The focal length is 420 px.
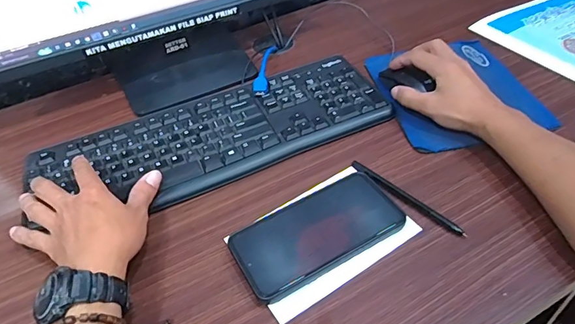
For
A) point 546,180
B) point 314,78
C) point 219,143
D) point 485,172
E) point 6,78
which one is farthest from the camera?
point 6,78

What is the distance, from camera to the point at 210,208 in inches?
17.82

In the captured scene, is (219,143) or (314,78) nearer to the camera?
(219,143)

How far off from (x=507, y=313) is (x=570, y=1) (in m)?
0.601

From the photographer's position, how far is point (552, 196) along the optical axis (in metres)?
0.379

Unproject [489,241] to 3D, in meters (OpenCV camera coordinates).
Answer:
(0.188, 0.074, 0.388)

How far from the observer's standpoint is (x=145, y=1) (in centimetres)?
54.5

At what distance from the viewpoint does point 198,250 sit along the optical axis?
41.3 cm

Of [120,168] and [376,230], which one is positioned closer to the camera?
[376,230]

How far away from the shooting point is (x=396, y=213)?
40.9cm

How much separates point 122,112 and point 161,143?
130 millimetres

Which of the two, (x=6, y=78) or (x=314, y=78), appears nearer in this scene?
(x=314, y=78)

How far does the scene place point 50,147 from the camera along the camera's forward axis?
51.4 centimetres

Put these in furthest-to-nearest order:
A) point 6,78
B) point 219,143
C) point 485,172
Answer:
1. point 6,78
2. point 219,143
3. point 485,172

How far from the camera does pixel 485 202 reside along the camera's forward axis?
0.419 meters

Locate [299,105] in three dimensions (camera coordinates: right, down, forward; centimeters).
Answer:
(1.6, -7.3, 53.2)

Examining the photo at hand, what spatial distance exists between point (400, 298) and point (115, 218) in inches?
10.26

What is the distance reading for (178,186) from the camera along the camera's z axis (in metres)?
0.454

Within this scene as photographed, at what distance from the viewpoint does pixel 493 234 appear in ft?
1.285

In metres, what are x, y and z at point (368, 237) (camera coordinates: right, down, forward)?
(0.077, 0.072, 0.396)

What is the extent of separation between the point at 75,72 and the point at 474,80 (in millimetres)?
596

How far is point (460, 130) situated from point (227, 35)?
42.7cm

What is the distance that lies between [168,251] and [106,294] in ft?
0.327
